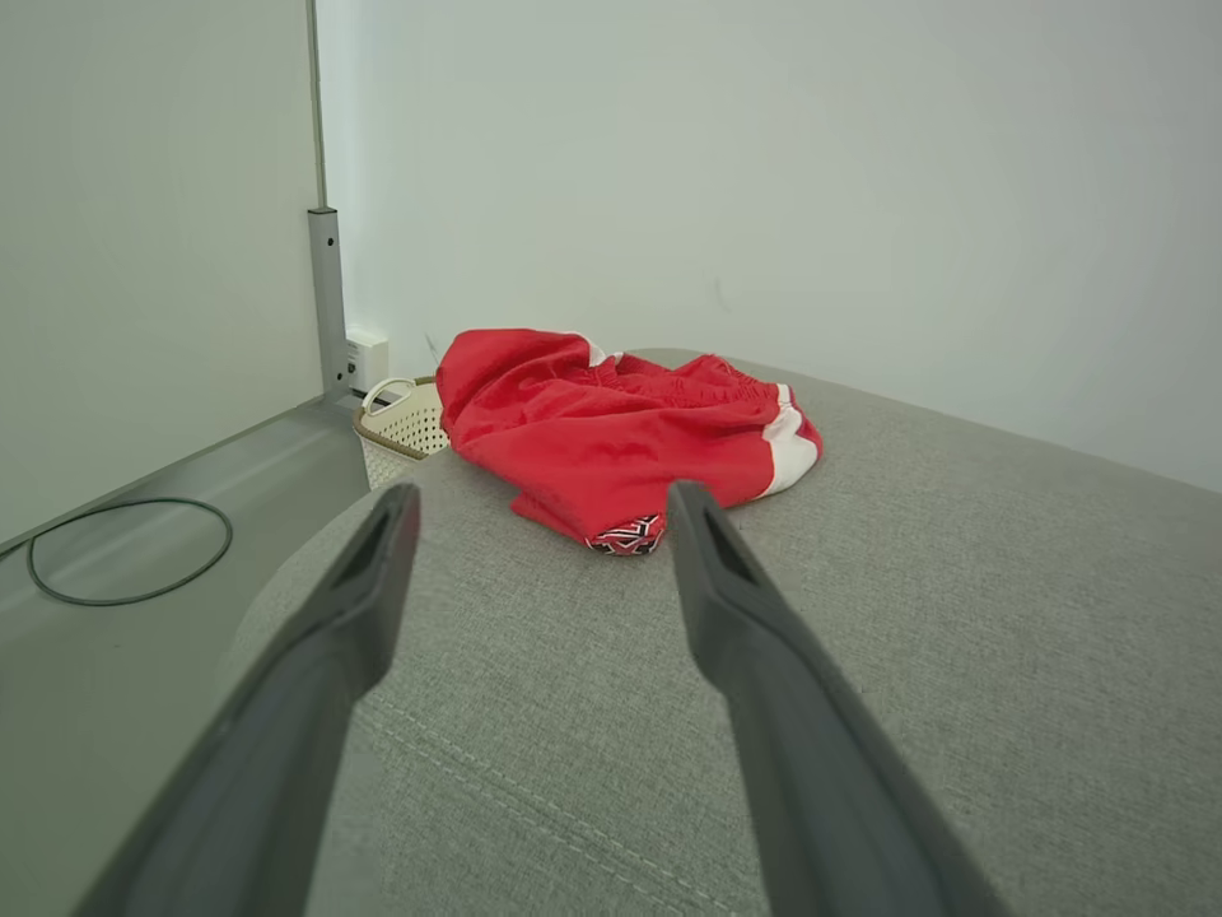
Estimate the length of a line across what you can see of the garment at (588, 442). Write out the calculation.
Actual size ≈ 22.0 cm
Endpoints: (438, 419), (804, 476)
Size in the image = √((804 − 438)² + (476 − 419)²) = 370 px
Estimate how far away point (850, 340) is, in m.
0.654
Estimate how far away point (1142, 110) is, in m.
0.477
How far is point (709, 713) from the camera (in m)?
0.237
